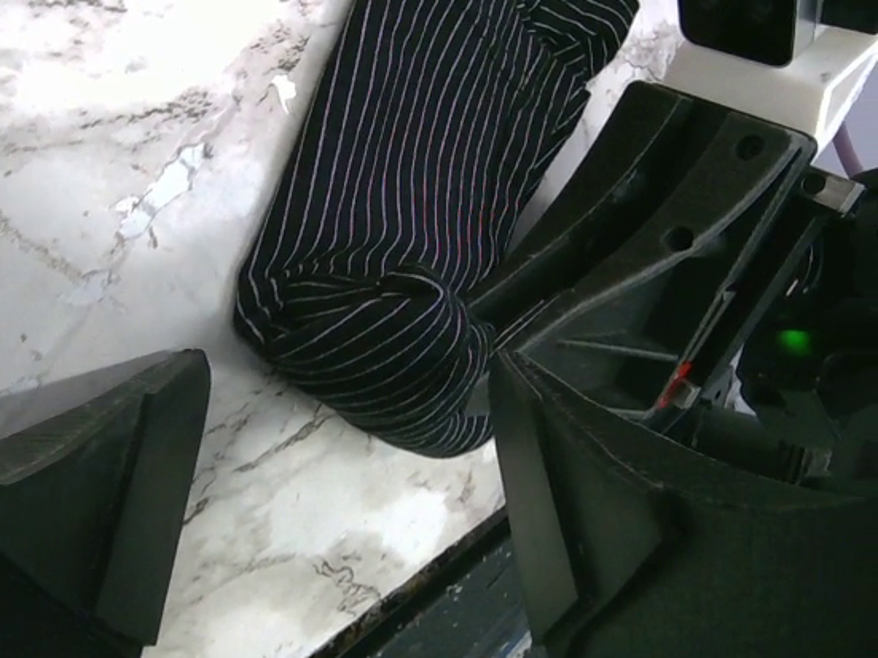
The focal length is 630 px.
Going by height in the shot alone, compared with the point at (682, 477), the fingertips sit higher.
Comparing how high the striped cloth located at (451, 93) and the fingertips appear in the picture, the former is higher.
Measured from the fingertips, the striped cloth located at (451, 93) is 10 cm away.
